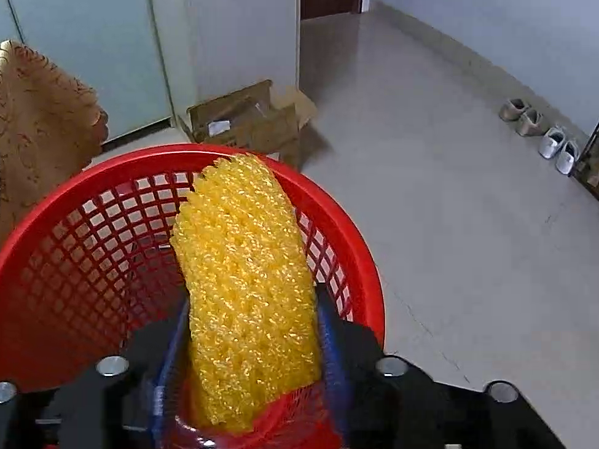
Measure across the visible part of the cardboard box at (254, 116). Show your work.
True size ≈ 27.2 cm
Endpoints: (201, 103), (301, 129)
Size in the image = √((301 - 201)² + (129 - 103)²) = 103 px
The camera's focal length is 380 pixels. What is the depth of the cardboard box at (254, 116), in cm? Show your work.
Depth = focal length · true size / size in the image = 380 · 27.2 / 103 = 100.3 cm
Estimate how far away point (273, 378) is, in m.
0.09
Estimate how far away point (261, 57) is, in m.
0.95
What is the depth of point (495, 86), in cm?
144.8
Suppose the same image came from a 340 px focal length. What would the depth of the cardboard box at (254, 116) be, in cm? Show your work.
Depth = focal length · true size / size in the image = 340 · 27.2 / 103 = 89.8 cm
